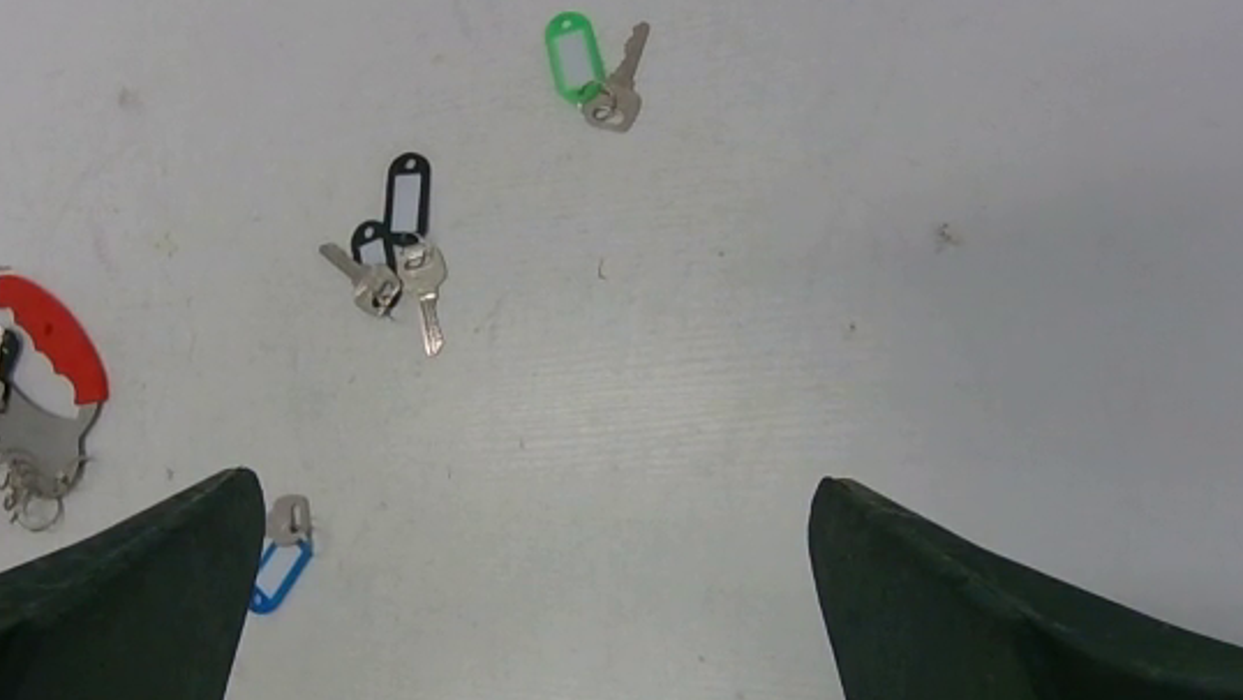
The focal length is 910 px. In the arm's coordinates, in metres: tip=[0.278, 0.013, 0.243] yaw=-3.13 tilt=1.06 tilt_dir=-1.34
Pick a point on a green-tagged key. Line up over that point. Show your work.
Green-tagged key: at (576, 68)
Spot straight below the gripper: (753, 506)
Gap right in the image ≈ -0.076 m
Gap up in the image ≈ 0.204 m
Image right, in the arm's axes = (cos(yaw), sin(yaw)) = (cos(-3.13), sin(-3.13)) = (-1.000, -0.012)
Image up, in the arm's axes = (-sin(yaw), cos(yaw)) = (0.012, -1.000)
Move = gap right × image right + gap up × image up = -0.076 × (-1.000, -0.012) + 0.204 × (0.012, -1.000) = (0.078, -0.203) m
Target = tip + move = (0.278, 0.013) + (0.078, -0.203) = (0.356, -0.190) m
Distance to move = √(0.078² + (-0.203)²) = 0.217 m
Already lined up (within 0.02 m)? 0.217 ≥ 0.02, so no
